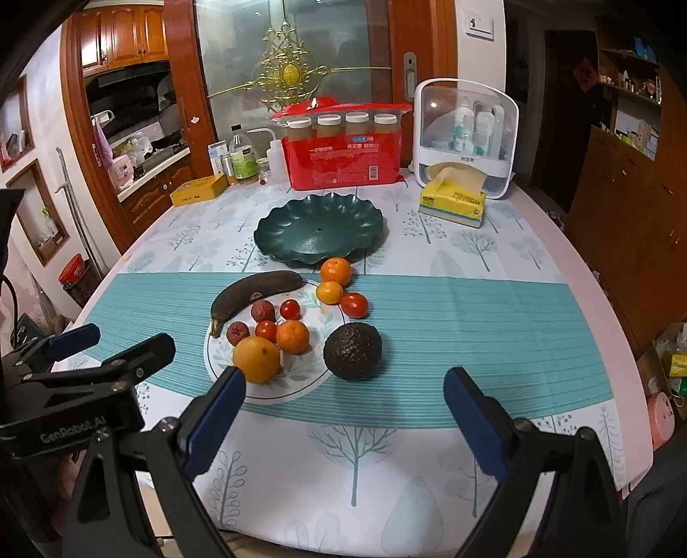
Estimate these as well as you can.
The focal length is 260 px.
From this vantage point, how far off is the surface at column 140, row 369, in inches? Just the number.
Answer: 3.8
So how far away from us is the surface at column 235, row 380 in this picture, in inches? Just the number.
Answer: 4.1
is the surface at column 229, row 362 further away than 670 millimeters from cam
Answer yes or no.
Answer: No.
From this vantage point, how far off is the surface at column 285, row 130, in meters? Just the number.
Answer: 0.518
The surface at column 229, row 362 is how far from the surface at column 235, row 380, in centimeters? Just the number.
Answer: 23.1
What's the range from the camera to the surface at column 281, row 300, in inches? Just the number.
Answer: 14.8
